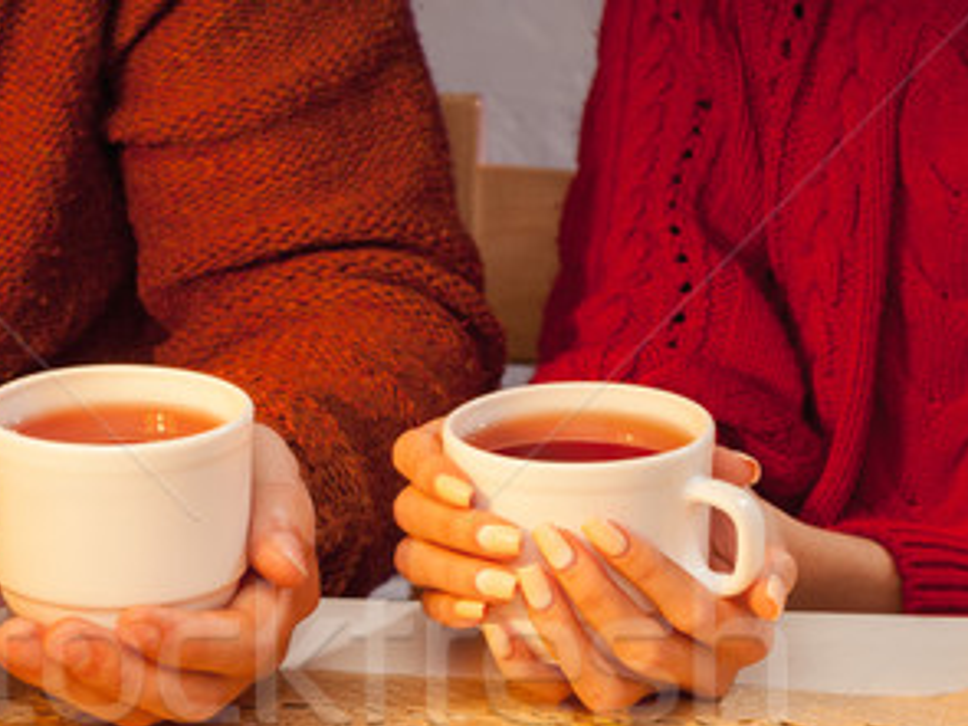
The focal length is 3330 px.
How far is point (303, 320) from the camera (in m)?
1.585
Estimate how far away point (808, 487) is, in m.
1.720
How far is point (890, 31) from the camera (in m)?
1.667
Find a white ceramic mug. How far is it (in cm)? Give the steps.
Location: (611, 484)
Opposite edges: (447, 418), (766, 530)
Size in pixels = sqrt((766 - 447)^2 + (530 - 418)^2) = 338 px
Physical size ≈ 13.0 cm
Depth = focal length * physical size / size in pixels = 3330 * 13.0 / 338 = 128.1 cm
